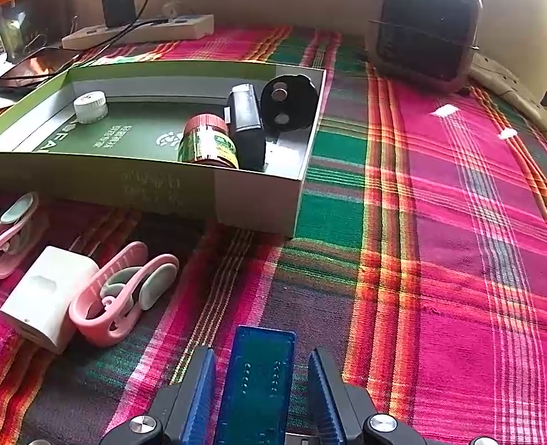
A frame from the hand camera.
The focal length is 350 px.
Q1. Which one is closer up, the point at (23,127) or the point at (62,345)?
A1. The point at (62,345), by the look of it.

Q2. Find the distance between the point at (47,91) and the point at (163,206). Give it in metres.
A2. About 0.21 metres, straight-line.

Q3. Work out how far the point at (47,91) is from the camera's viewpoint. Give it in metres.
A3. Around 0.26 metres.

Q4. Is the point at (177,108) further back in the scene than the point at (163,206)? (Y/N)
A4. Y

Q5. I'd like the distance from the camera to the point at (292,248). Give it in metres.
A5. That's 0.16 metres.

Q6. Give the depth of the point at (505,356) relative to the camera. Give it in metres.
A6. The depth is 0.13 metres.

